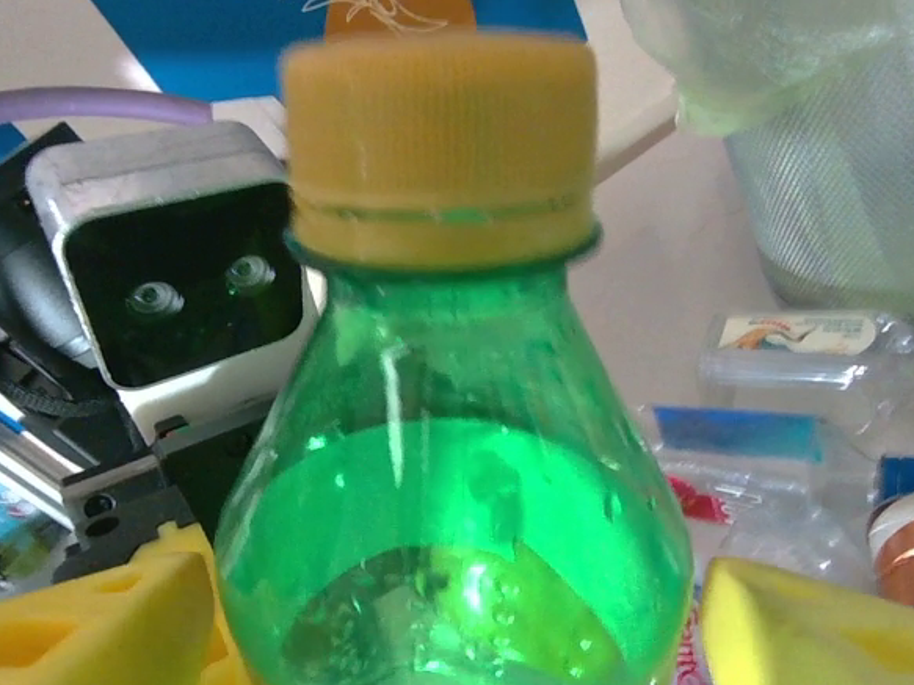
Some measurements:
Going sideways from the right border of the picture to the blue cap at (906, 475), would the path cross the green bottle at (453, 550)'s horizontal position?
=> no
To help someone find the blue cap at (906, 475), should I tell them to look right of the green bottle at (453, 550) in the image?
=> yes
